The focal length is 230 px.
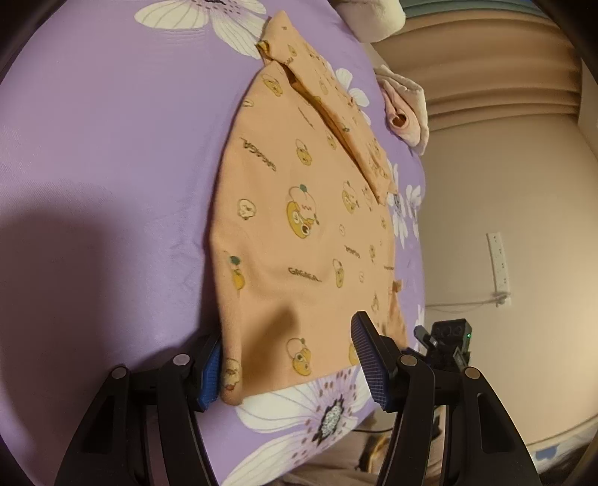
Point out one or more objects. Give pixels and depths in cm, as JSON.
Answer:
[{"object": "pink folded garment", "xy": [404, 112], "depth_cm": 49.9}, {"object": "small orange garment", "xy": [299, 224], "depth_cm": 16.6}, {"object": "purple flowered bedsheet", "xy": [112, 150], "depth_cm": 6.6}]

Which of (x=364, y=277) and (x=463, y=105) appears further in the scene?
(x=463, y=105)

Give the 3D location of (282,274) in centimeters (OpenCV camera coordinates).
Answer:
(-0.9, 1.1, 14.1)

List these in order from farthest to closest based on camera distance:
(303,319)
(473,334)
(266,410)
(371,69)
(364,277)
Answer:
(473,334) → (371,69) → (364,277) → (303,319) → (266,410)

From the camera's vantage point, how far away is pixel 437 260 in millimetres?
1108

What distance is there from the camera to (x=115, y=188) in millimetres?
68

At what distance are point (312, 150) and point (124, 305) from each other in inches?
7.83

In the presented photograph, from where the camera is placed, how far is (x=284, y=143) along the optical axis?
163 millimetres

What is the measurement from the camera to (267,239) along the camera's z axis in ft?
0.444

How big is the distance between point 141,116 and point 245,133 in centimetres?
6.6

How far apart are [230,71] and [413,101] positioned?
24.11 inches

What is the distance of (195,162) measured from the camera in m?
0.102

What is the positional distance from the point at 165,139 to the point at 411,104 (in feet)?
2.288

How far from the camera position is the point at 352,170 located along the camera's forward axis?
0.965ft

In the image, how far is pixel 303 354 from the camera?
143 mm

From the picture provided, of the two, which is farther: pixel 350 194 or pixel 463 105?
pixel 463 105

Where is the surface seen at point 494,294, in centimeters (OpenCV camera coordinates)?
(101.9, 19.1, 86.2)

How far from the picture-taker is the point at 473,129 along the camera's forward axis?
109.9 cm
